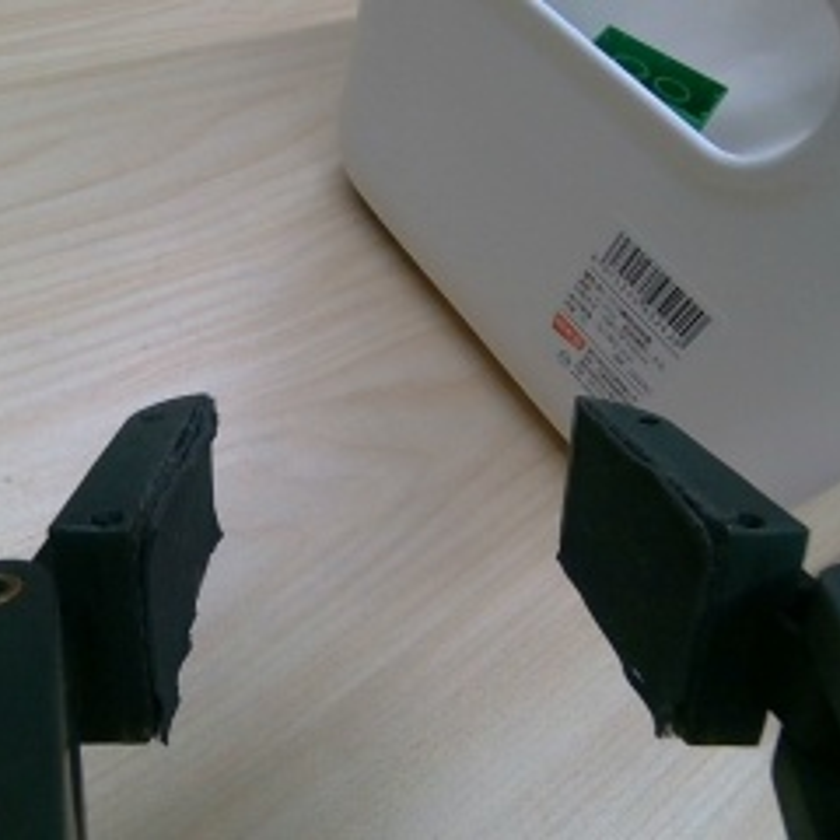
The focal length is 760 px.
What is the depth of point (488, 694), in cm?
15.6
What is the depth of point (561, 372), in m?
0.173
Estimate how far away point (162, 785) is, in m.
0.134
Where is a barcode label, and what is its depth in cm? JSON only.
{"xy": [666, 302], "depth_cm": 14.1}
